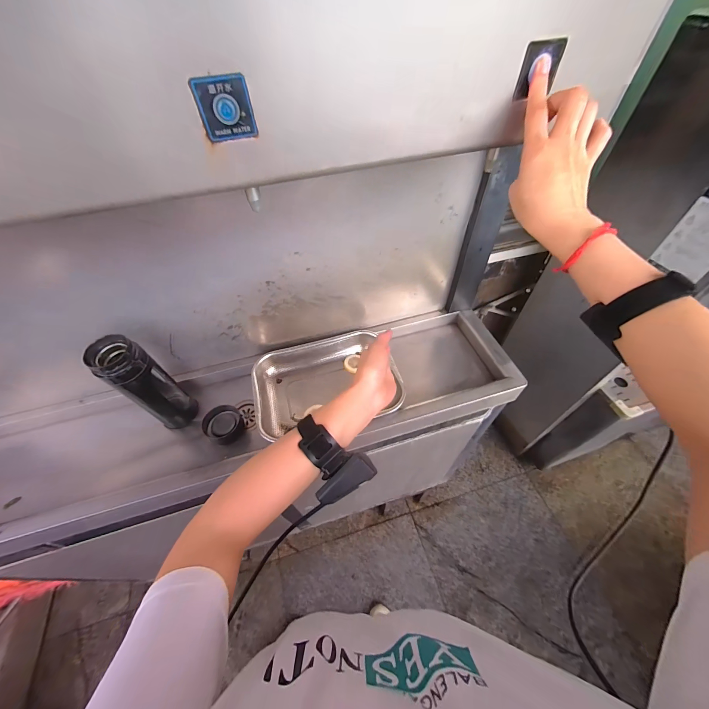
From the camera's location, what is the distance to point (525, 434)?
132.4 cm

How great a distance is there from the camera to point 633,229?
743 mm

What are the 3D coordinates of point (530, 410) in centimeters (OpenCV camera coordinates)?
(74.8, 23.9, 127.6)

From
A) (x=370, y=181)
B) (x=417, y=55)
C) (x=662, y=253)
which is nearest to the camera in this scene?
(x=370, y=181)

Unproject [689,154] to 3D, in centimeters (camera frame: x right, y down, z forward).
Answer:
(69.8, -41.6, 62.5)

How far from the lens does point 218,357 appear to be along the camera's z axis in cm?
65.9

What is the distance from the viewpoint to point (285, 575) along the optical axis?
48.75 inches

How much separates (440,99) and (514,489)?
1.485m

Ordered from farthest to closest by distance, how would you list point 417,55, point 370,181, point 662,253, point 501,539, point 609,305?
1. point 501,539
2. point 662,253
3. point 417,55
4. point 370,181
5. point 609,305

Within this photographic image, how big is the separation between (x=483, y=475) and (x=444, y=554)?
0.398 metres

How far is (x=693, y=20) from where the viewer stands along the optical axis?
1.866 feet

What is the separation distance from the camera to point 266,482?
0.318m

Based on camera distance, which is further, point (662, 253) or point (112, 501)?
point (662, 253)

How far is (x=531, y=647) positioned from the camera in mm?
1072

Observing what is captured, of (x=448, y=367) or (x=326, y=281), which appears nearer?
(x=326, y=281)

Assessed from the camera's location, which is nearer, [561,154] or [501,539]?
[561,154]

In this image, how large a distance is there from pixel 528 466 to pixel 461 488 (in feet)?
1.124

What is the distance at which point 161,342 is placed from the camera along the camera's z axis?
565 mm

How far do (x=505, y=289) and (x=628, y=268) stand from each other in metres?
1.089

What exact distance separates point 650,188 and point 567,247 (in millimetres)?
698

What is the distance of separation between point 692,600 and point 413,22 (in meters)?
0.763

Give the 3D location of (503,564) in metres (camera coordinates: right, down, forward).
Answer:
(0.597, 0.844, 1.204)

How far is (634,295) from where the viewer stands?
0.807 feet
